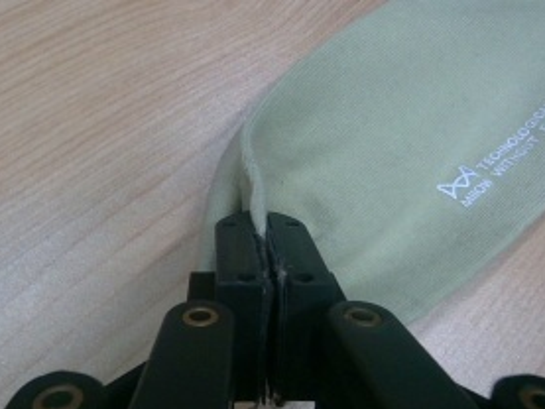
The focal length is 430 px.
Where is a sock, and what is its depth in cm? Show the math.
Location: (408, 126)
Opposite edges: (328, 42), (512, 239)
Span in pixels = √((512 - 328)² + (239 - 42)²) = 270 px
Physical span ≈ 6.8 cm
Depth = focal length · physical span / span in pixels = 430 · 6.8 / 270 = 10.8 cm
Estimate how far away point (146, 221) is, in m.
0.118
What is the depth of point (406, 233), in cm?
10.1
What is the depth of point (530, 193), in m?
0.107
